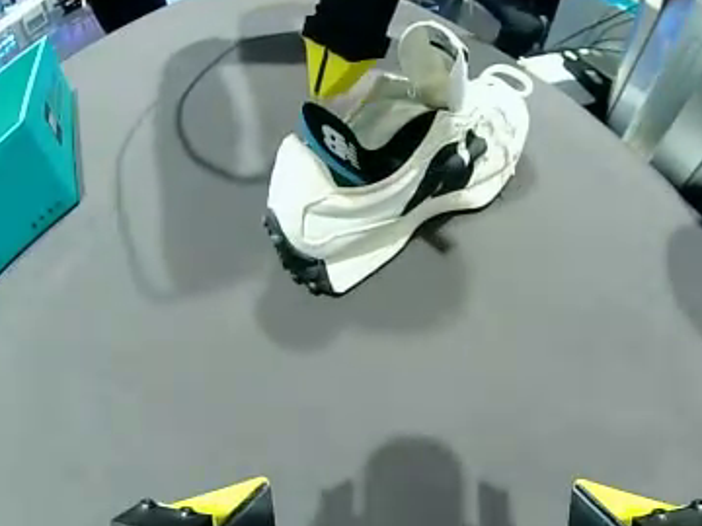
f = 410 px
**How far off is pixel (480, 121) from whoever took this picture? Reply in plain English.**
Somewhere near 0.32 meters.

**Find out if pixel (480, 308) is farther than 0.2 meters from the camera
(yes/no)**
Yes

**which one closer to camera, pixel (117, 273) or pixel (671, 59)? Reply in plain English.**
Looks like pixel (117, 273).

